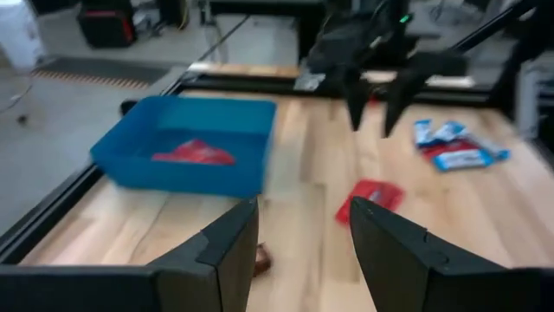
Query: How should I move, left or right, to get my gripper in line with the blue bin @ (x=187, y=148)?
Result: Left
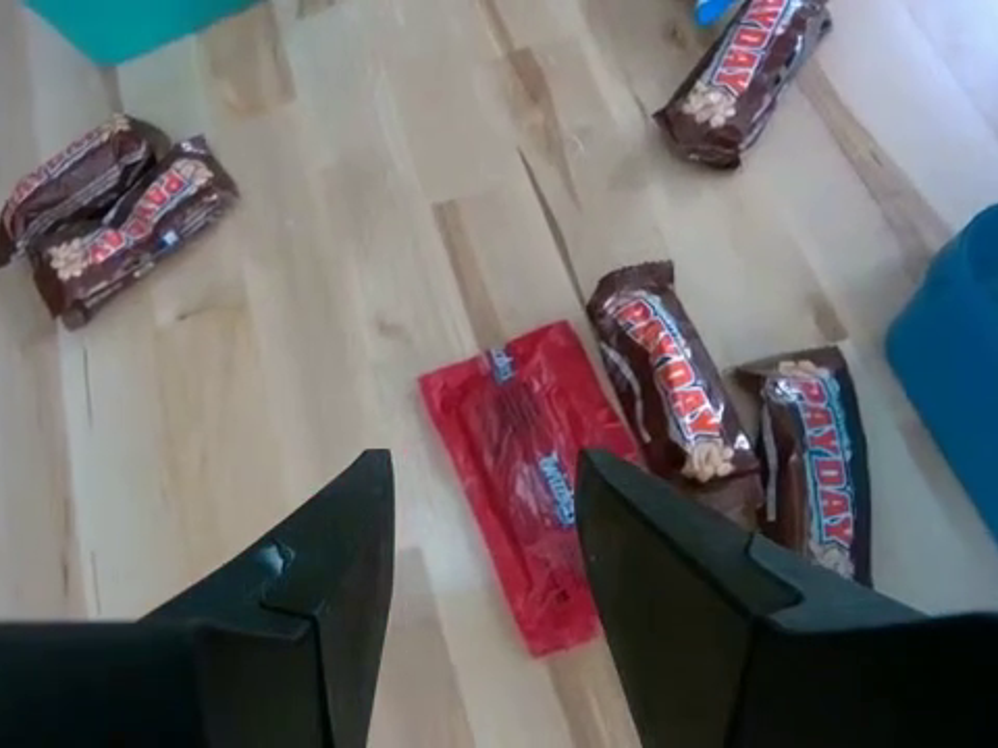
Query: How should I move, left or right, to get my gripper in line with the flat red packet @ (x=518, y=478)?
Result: Right
